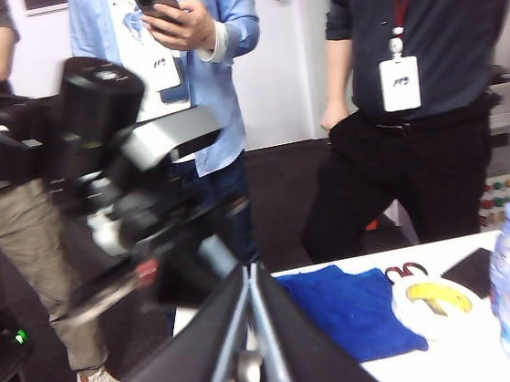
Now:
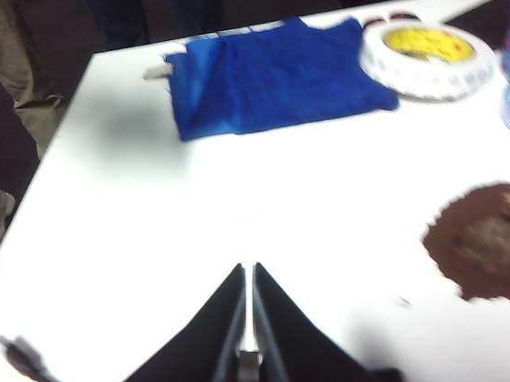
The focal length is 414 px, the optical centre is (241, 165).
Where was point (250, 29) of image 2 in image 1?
[299, 271]
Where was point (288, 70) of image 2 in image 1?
[342, 316]
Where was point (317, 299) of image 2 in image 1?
out of view
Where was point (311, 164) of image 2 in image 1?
out of view
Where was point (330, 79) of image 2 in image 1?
[375, 325]
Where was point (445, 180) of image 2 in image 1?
out of view
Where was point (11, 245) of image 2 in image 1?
out of view
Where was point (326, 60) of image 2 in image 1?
[368, 308]
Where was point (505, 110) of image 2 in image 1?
[501, 351]
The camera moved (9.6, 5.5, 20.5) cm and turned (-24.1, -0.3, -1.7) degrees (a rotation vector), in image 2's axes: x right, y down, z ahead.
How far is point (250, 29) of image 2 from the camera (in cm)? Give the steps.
Match in image 1: (299, 271)
Lens distortion: small
Corrected for the turn = (299, 271) rotated by (24.1, 0.3, 1.7) degrees = (300, 96)
Disparity in y = 96 - 29 = 67 px
Pixels from centre = 96 - 165 = -69 px
Depth = (focal length * move down - pixels from centre * move ahead) / disparity = (414 * 5.5 - (-69) * 20.5) / 67 = (2277 - (-1414.5)) / 67 = 3691.5 / 67 = 55.1 cm
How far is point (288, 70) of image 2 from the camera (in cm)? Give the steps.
Match in image 1: (342, 316)
Lens distortion: small
Corrected for the turn = (342, 316) rotated by (24.1, 0.3, 1.7) degrees = (336, 138)
Disparity in y = 138 - 70 = 68 px
Pixels from centre = 138 - 165 = -27 px
Depth = (focal length * move down - pixels from centre * move ahead) / disparity = (414 * 5.5 - (-27) * 20.5) / 68 = (2277 - (-553.5)) / 68 = 2830.5 / 68 = 41.6 cm
